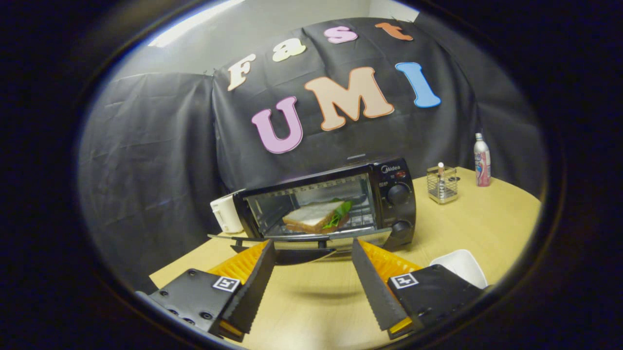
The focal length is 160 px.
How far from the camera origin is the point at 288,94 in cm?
70.3

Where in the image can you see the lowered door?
[302,238]

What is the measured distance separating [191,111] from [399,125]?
4.043 ft

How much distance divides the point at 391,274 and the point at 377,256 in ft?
0.089

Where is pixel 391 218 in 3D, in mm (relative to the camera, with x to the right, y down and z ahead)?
(120, 66, 226)

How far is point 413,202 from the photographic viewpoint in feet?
0.692

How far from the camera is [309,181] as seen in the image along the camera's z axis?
258 mm

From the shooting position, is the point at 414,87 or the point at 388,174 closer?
the point at 388,174

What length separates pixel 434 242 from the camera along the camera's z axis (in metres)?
0.226

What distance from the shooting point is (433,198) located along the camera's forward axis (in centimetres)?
38.1

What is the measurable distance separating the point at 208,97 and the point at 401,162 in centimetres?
129.6

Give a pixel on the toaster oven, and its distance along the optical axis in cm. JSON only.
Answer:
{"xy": [398, 204], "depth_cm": 21.3}

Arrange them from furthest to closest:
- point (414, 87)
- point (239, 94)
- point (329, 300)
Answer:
point (239, 94) > point (414, 87) > point (329, 300)

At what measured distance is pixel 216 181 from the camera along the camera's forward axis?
87.8 centimetres

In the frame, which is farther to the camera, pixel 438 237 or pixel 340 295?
pixel 438 237

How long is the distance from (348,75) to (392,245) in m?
0.791

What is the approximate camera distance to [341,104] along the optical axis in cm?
64.4

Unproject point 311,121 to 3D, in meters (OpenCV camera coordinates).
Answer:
(-0.018, -0.327, 0.712)

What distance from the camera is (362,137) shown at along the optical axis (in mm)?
669
